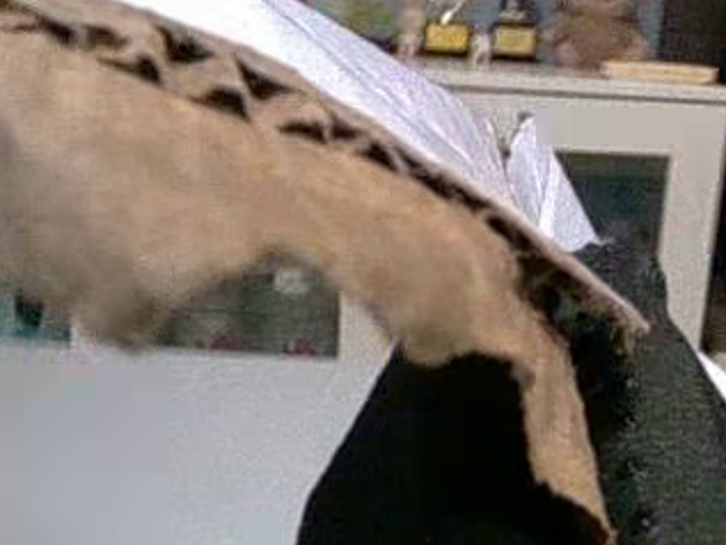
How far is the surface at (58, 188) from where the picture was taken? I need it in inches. 2.3
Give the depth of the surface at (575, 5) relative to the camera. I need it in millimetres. 1208
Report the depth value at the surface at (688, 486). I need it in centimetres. 6.1
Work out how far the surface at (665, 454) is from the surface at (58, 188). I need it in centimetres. 4.3
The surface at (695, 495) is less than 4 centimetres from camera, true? No.
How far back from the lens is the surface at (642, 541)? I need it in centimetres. 6.0
